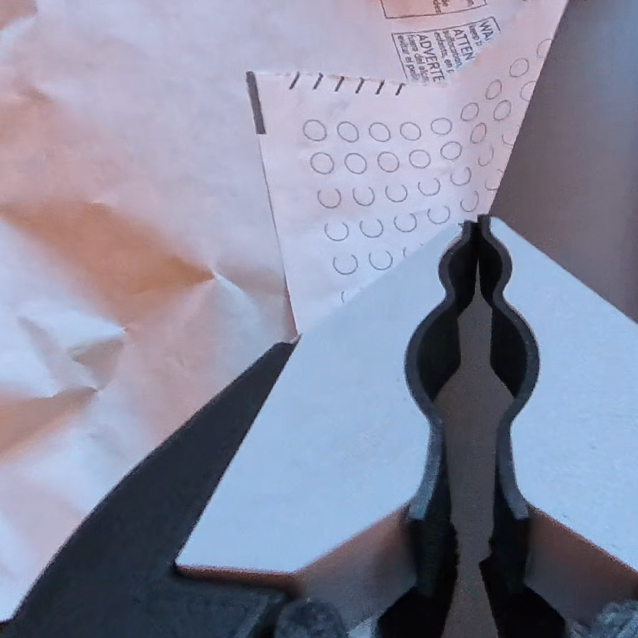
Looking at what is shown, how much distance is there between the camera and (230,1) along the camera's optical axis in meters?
0.17

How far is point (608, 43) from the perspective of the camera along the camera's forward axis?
0.18 metres

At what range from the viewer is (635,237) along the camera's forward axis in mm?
163

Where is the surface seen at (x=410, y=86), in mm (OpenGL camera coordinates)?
(27, 66, -169)

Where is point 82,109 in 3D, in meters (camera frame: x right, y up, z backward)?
(-0.051, 0.049, -0.160)

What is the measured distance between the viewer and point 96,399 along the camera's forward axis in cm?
15.2

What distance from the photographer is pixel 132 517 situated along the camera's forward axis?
0.08 meters

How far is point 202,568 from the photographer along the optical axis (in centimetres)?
7.2

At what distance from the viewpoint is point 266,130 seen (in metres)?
0.16

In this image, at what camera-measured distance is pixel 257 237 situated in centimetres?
15.7

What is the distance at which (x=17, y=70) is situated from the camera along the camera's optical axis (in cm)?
16.0
